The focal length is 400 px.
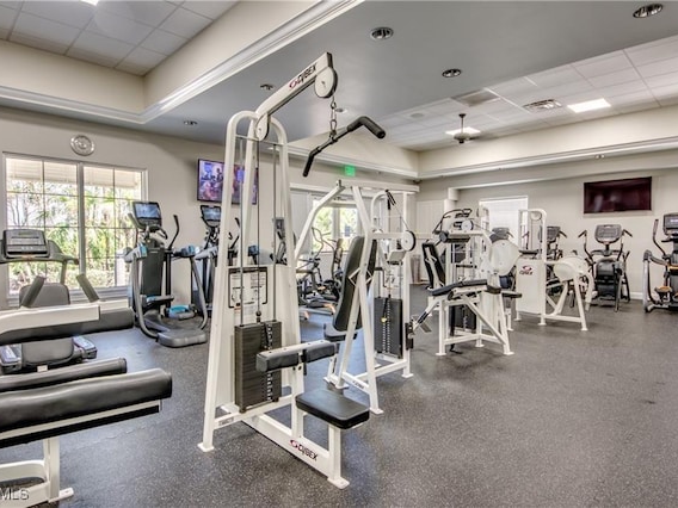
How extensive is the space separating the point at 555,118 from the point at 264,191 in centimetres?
578

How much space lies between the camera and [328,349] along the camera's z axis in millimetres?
2532

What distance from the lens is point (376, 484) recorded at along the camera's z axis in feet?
6.71

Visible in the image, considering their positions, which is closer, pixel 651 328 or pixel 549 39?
pixel 549 39

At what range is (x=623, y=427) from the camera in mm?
2731

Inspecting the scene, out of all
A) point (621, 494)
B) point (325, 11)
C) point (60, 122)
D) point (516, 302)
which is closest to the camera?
point (621, 494)

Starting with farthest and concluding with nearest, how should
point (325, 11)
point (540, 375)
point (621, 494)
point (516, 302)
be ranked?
point (516, 302), point (540, 375), point (325, 11), point (621, 494)

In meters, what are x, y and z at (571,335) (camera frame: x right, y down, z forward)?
(3.00, 1.06, 5.30)

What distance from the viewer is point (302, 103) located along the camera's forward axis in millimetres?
5085

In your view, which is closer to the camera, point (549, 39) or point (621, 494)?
point (621, 494)

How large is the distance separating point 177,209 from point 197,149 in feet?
3.62

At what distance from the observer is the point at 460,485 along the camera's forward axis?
2.05 m

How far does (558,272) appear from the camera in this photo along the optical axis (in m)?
6.21

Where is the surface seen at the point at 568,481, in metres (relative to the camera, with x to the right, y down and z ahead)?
(1.19, 1.18, 2.12)

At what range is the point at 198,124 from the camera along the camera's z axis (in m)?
5.81

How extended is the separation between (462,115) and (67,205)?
21.8 feet

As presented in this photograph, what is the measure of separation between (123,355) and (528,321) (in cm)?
556

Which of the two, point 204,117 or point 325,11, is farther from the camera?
point 204,117

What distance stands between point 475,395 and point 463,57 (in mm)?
3075

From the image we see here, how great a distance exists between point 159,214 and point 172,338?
5.82ft

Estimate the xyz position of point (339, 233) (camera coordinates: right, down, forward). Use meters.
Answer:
(0.01, -0.52, 9.87)

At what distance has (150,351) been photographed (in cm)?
439

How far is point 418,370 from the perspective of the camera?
3859 millimetres
